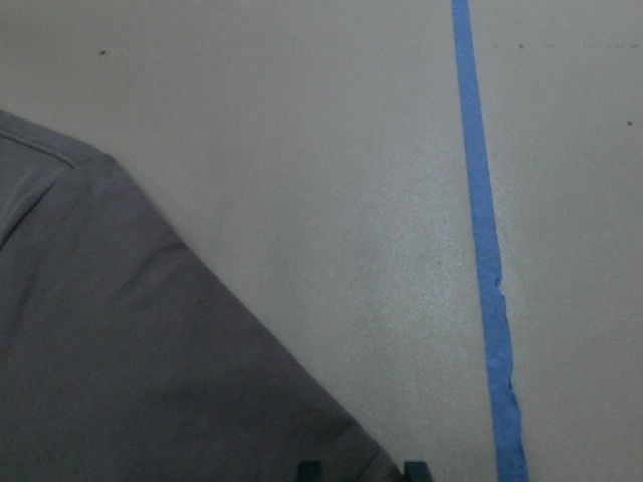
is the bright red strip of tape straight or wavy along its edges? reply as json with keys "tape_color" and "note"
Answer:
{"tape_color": "blue", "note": "the tape is blue, not red; it's mostly straight with slightly uneven edges"}
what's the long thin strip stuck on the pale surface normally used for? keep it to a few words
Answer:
marking lines or masking areas
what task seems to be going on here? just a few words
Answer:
handling or folding some fabric
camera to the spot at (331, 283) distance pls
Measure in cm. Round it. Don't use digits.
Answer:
Nineteen centimetres
